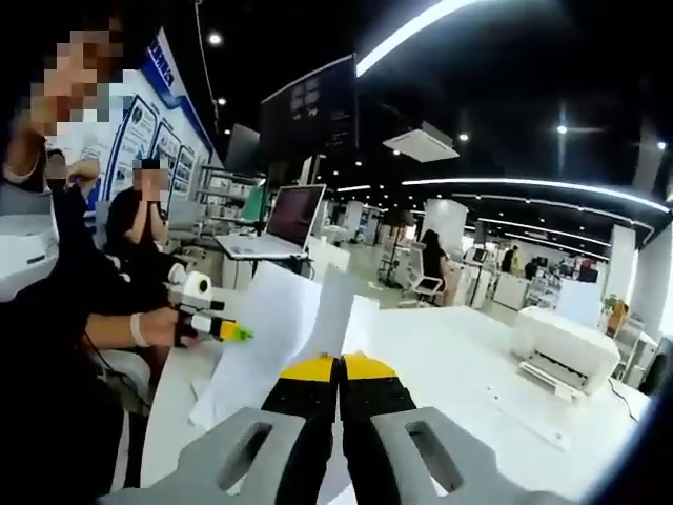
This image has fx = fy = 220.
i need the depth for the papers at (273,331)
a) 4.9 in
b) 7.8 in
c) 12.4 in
c)

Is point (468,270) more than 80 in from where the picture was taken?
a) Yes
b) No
a)

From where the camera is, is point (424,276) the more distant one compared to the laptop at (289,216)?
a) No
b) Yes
b)

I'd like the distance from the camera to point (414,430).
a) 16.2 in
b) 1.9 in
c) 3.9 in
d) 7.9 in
b)

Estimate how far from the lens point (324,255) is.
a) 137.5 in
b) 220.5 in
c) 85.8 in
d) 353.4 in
c)

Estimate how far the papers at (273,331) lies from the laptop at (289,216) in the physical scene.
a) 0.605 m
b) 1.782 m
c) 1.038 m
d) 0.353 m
a)

